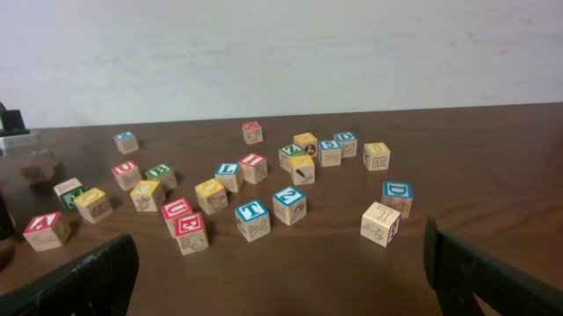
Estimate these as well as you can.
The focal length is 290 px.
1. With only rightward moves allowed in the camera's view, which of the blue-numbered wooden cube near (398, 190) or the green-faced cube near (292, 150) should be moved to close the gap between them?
the green-faced cube
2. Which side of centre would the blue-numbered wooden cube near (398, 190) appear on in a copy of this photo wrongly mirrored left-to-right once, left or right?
left
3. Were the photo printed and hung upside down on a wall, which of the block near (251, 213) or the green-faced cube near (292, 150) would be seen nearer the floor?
the green-faced cube
